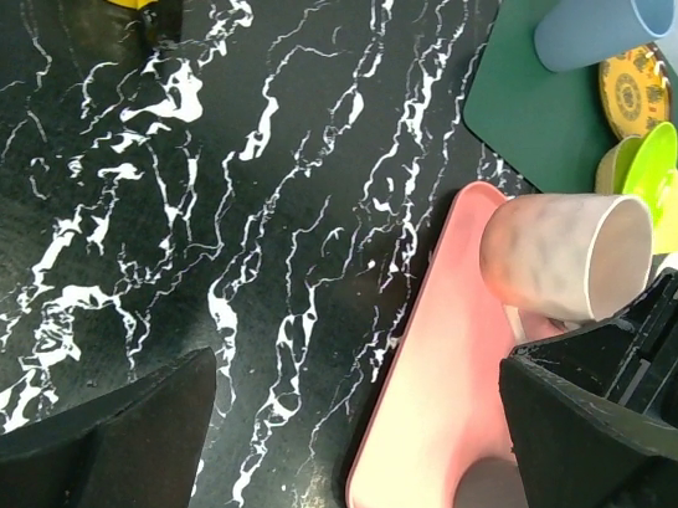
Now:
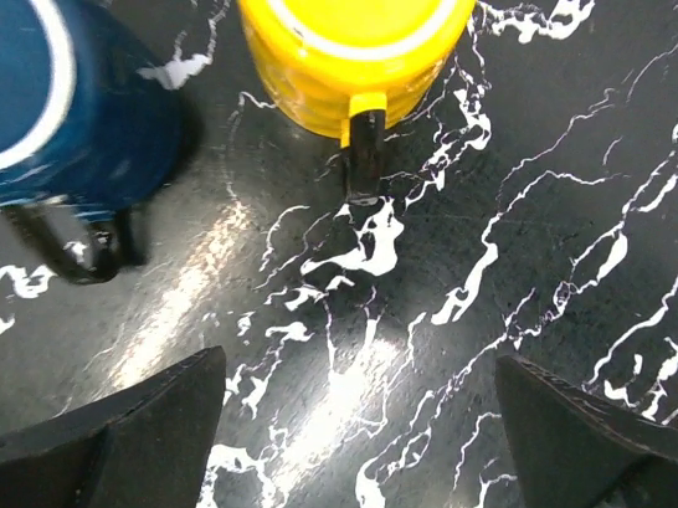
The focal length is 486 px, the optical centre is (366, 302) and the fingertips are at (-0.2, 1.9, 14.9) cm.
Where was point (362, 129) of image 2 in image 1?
out of view
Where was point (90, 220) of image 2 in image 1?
out of view
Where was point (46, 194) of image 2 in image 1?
out of view
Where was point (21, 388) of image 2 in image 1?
out of view
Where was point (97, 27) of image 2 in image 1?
out of view
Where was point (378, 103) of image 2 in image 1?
out of view
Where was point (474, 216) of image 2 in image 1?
[254, 76]
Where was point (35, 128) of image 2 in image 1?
out of view
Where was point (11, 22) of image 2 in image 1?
out of view
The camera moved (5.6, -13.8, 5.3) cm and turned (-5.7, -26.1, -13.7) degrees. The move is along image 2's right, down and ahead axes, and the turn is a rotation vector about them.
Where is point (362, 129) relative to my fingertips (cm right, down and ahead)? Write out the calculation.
In image 1: out of view, so can't triangulate
Estimated depth ≈ 17.3 cm
Right of the camera = (x - centre x) · depth / focal length = (362 - 366) · 17.3 / 486 = -0.1 cm
Down from the camera = (y - centre y) · depth / focal length = (129 - 302) · 17.3 / 486 = -6.2 cm
From the fingertips = (right, down, depth) - fingertips = (-0.1, -6.2, 17.3) - (-0.2, 1.9, 14.9) = (0.1, -8.1, 2.4) cm
Would the fingertips close on that exact spot? no
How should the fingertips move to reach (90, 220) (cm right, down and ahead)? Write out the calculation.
In image 1: out of view, so can't triangulate
Estimated depth ≈ 21.9 cm
Right of the camera ≈ -12.6 cm
Down from the camera ≈ -3.8 cm
From the fingertips = (right, down, depth) - fingertips = (-12.6, -3.8, 21.9) - (-0.2, 1.9, 14.9) = (-12.4, -5.7, 7.0) cm
Would the fingertips close on that exact spot? no
